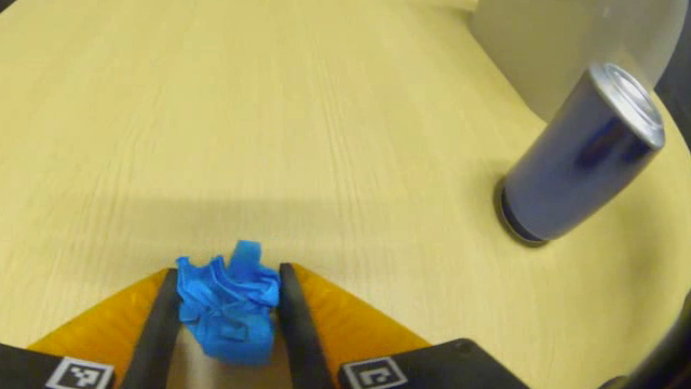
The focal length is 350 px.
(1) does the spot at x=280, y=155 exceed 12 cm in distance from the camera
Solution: Yes.
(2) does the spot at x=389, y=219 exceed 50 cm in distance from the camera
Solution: No.
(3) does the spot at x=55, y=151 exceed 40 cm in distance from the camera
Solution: No.
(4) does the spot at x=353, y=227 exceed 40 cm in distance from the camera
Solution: No.
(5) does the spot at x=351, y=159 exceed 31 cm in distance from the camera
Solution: No.
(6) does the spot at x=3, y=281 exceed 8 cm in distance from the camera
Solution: Yes.
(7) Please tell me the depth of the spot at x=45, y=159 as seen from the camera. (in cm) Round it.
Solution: 16
